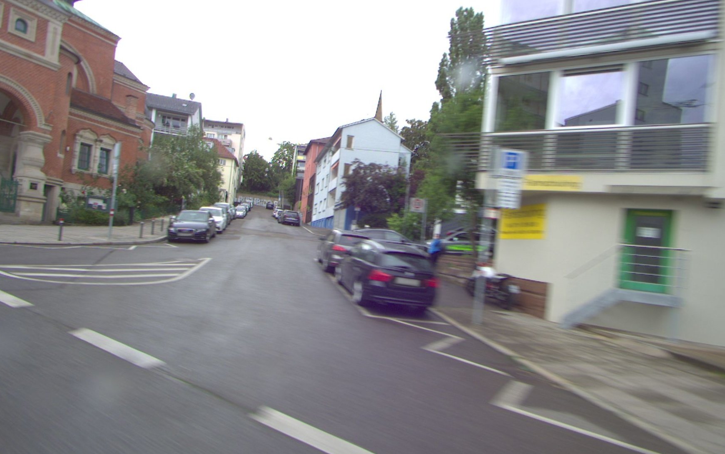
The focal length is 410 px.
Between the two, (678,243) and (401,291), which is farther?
(678,243)

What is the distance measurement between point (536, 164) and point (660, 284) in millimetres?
4544

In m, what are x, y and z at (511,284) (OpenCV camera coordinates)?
(3.86, 1.44, 10.68)

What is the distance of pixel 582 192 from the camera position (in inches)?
389

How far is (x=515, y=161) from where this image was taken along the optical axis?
893 cm

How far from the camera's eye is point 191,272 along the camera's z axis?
10402 mm

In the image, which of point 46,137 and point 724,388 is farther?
point 46,137

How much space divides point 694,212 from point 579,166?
2475 mm

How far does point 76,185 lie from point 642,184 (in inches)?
1137

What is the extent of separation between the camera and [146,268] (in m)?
10.2

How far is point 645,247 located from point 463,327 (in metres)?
4.92

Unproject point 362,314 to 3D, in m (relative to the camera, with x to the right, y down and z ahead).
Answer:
(0.00, 1.68, 8.15)

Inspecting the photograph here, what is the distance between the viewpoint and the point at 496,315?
395 inches

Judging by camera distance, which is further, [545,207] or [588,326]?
[545,207]

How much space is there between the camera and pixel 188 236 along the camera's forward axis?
18.5m

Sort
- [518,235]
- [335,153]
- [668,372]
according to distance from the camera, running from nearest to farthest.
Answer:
[668,372], [518,235], [335,153]

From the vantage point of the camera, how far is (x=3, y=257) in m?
9.19

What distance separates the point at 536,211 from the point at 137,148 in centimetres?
2739

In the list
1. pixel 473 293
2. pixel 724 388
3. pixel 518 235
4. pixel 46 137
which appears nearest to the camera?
pixel 724 388

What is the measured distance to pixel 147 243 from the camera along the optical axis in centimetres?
1705

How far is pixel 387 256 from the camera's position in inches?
369

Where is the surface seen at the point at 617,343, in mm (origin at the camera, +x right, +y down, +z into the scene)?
(5086, 2236, 8226)

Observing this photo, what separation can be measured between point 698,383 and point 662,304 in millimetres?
2872
